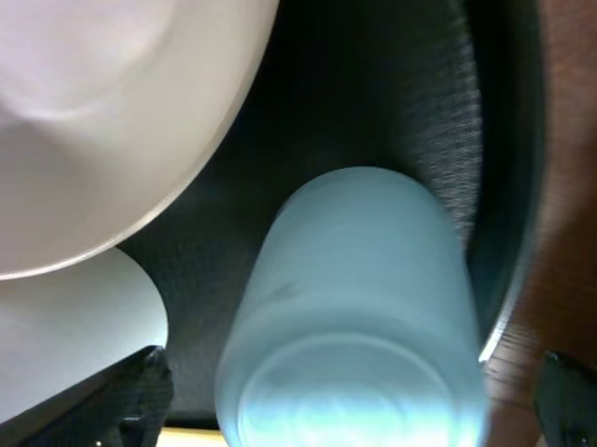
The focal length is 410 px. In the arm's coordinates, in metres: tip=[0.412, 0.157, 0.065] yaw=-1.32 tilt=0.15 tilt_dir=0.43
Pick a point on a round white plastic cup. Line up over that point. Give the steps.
Round white plastic cup: at (348, 368)
Going straight down, the gripper lands at: (351, 370)
Error right in the picture ≈ 0.000 m
Error up in the picture ≈ 0.013 m
Picture right, in the arm's axes = (cos(yaw), sin(yaw)) = (cos(-1.32), sin(-1.32)) = (0.248, -0.969)
Picture up, in the arm's axes = (-sin(yaw), cos(yaw)) = (0.969, 0.248)
Move = error right · picture right + error up · picture up = 0.000 · (0.248, -0.969) + 0.013 · (0.969, 0.248) = (0.013, 0.003) m
Goal = tip + move = (0.412, 0.157) + (0.013, 0.003) = (0.425, 0.160) m
Distance to move = √(0.013² + 0.003²) = 0.013 m
Already lined up (within 0.02 m)? 0.013 < 0.02, so yes
